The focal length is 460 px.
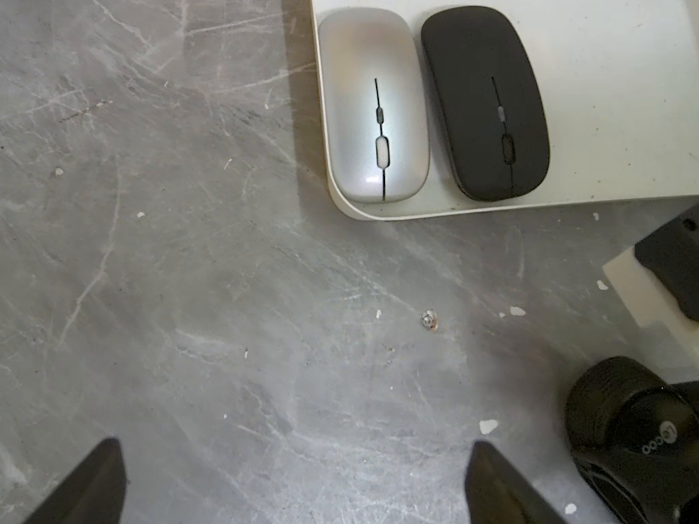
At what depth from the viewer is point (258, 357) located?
0.795ft

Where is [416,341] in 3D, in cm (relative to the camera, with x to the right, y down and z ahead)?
(3.4, 3.9, 26.2)

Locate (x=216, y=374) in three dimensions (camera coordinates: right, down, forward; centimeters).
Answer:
(-7.0, 5.4, 23.7)

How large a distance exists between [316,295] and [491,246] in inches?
4.11

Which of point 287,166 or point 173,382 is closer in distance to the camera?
point 173,382

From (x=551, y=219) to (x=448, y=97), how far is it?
0.091 m

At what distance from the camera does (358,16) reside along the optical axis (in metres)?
0.255

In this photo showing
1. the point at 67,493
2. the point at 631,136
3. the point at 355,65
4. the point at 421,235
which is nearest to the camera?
the point at 67,493

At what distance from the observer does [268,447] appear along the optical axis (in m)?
0.239

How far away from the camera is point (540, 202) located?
0.934ft

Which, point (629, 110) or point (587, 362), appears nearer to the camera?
point (587, 362)

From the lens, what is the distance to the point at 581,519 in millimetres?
272

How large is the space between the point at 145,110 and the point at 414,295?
18.0 cm

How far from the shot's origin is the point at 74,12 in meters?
0.236

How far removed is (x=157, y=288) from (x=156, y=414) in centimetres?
5.9

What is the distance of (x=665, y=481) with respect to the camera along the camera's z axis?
205 millimetres

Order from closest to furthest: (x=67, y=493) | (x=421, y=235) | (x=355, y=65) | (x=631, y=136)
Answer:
(x=67, y=493), (x=355, y=65), (x=421, y=235), (x=631, y=136)

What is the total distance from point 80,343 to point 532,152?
25.9 cm

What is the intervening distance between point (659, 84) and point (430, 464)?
10.36 inches

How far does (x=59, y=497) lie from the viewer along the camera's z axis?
7.6 cm

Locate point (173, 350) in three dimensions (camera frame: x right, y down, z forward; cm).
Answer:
(-9.2, 4.2, 23.3)

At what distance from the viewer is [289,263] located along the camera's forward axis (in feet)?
0.822

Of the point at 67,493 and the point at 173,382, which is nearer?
the point at 67,493
